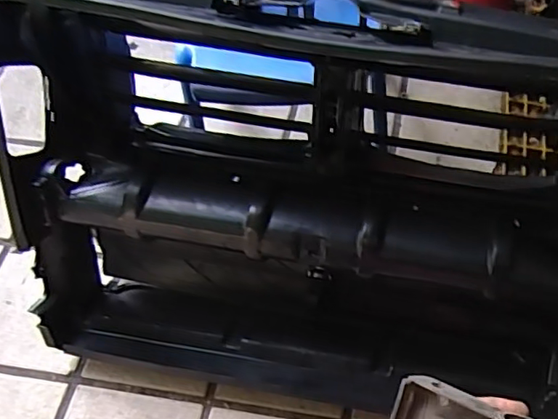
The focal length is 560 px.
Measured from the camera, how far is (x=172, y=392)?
893mm

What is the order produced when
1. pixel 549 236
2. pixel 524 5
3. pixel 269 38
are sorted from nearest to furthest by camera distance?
pixel 269 38, pixel 549 236, pixel 524 5

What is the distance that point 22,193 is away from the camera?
2.564 ft

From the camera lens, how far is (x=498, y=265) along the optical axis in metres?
0.66

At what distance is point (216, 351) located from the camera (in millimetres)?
899

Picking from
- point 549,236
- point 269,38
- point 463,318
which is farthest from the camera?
point 463,318

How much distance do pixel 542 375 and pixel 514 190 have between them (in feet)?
0.94

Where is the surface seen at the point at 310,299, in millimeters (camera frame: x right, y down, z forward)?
(53, 135, 839)

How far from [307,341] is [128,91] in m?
0.45

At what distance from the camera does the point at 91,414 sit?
35.26 inches

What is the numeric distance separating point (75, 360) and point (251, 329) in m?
0.28

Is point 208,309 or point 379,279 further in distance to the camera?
point 208,309

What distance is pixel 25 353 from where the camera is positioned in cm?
95.6

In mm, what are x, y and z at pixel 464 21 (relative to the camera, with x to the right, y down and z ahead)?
(216, -215, 628)

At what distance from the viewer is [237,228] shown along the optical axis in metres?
0.73

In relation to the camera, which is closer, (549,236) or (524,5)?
(549,236)

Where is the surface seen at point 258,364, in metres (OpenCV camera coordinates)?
(-0.025, 0.237, 0.871)

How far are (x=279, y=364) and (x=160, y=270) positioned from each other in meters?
0.26

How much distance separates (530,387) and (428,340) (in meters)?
0.17

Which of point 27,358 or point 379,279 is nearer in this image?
point 379,279

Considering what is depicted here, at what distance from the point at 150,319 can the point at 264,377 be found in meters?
0.21

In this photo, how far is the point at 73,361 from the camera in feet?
3.06

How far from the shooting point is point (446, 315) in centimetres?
83.1
